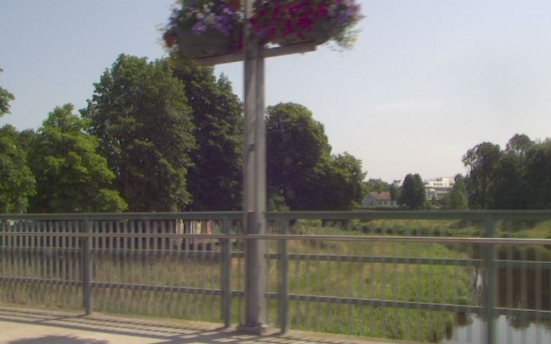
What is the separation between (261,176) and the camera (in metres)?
6.83

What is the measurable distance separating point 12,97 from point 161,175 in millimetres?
15474

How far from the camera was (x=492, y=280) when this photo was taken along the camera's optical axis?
227 inches

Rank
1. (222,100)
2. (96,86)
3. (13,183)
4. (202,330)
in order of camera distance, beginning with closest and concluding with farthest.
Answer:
(13,183)
(202,330)
(96,86)
(222,100)

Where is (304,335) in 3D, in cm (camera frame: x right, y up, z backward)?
(146, -805, -3093)

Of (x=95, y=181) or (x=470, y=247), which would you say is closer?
(x=470, y=247)

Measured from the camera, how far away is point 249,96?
688 cm

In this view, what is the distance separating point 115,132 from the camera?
46960mm

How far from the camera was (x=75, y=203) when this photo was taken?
41336mm

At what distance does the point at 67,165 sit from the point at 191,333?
48.7 ft

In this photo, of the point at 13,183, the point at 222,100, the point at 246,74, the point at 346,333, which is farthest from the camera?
the point at 222,100

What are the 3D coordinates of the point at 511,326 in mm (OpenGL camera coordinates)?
(2109, -1345, -5566)

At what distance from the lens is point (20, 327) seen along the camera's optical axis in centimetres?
704

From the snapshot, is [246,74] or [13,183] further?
[13,183]

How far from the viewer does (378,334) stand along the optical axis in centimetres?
3142

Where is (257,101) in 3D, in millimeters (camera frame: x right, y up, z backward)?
(-212, 742, -6794)

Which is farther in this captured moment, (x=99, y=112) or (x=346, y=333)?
(x=99, y=112)

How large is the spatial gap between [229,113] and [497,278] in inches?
2029

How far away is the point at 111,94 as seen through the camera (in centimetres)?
5020

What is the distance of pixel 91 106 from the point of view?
49888 millimetres

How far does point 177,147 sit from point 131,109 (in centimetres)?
492

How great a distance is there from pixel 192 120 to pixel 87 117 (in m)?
10.5

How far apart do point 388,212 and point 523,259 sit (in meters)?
1.30
